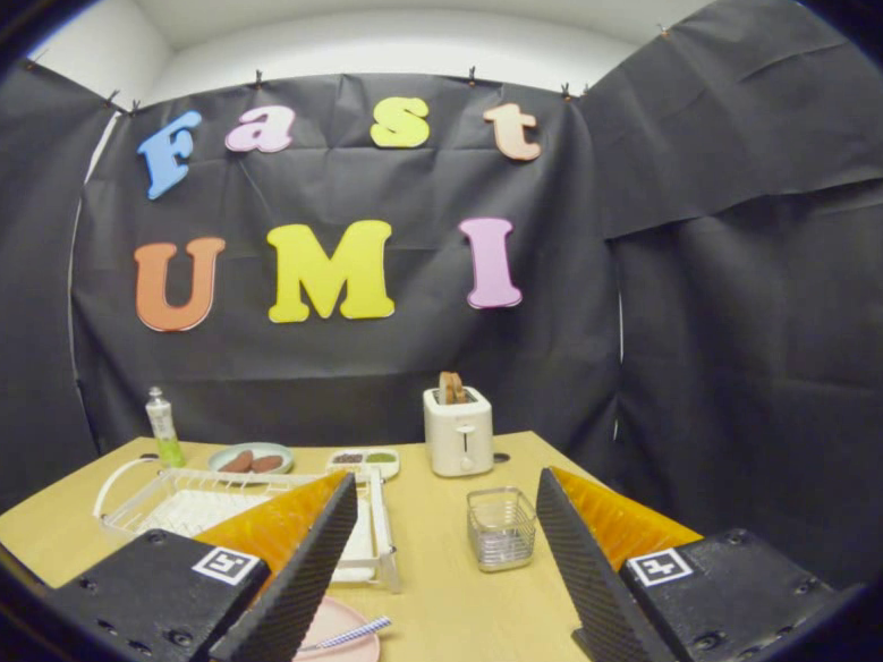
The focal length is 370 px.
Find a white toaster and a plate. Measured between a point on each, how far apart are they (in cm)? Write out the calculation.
White toaster: at (456, 423), depth ≈ 67.7 cm
Plate: at (264, 448), depth ≈ 78.5 cm
Gap in the image plane ≈ 49.6 cm
Depth gap = 78.5 − 67.7 = 10.8 cm
Distance = √(gap in the image plane² + depth gap²) = √(49.6² + 10.8²) = 50.8 cm
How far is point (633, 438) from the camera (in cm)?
100.8
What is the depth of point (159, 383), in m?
0.787
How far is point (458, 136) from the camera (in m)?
1.046
